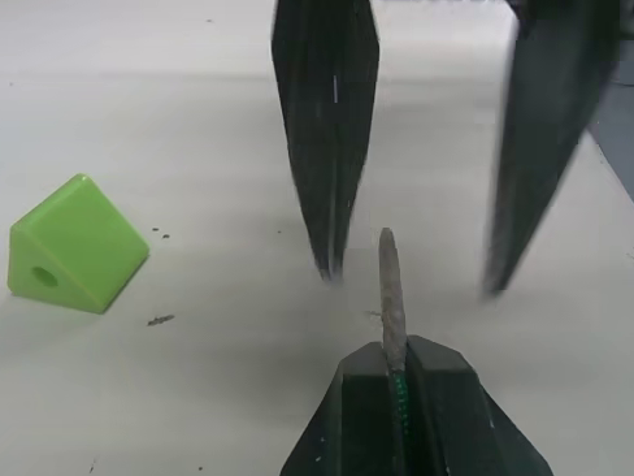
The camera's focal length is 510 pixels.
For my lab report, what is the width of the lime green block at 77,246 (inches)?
1.5 inches.
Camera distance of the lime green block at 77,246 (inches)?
5.6 inches.
